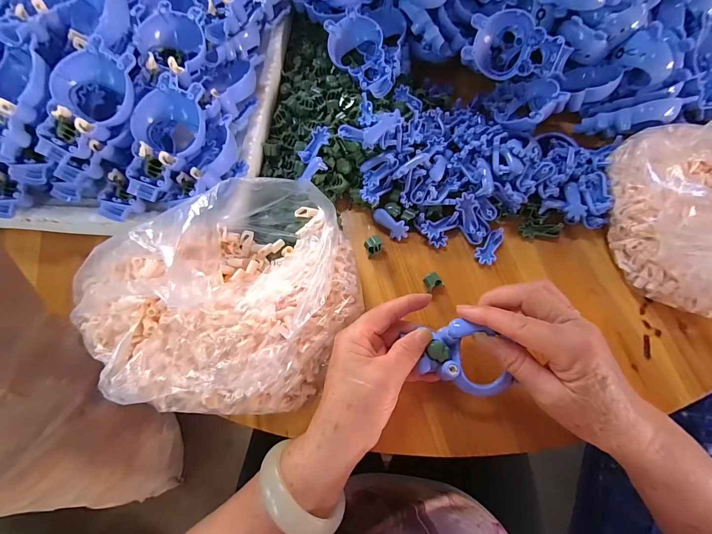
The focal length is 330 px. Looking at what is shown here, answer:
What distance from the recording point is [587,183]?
0.326 meters

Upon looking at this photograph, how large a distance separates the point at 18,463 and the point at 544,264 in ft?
2.898

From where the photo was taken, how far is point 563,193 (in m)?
0.332

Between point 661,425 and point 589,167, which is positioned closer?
point 661,425

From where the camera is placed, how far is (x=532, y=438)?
0.886 ft

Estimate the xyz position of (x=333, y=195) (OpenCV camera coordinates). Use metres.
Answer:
(-0.024, -0.074, 0.343)

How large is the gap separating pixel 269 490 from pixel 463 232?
0.906 ft

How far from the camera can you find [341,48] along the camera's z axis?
386 millimetres

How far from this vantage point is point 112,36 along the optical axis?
0.277 meters

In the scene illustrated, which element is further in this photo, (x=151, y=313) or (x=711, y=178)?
(x=711, y=178)

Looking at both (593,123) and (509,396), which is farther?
(593,123)

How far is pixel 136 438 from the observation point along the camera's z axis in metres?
0.778

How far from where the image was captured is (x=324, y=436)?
218 mm

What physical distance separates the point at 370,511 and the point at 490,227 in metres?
0.311

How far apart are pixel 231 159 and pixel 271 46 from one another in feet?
0.601

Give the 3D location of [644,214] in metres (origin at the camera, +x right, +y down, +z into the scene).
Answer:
(0.260, -0.047, 0.299)

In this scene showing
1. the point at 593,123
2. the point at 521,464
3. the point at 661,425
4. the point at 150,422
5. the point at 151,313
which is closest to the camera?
the point at 661,425

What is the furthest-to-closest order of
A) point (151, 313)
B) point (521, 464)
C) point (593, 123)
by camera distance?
1. point (521, 464)
2. point (593, 123)
3. point (151, 313)

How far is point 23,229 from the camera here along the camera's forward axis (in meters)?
0.328

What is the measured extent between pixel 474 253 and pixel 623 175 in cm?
16.2

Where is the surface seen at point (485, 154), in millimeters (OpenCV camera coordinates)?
(130, -112, 330)

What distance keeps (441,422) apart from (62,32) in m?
0.472

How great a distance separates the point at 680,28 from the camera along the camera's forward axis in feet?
1.159
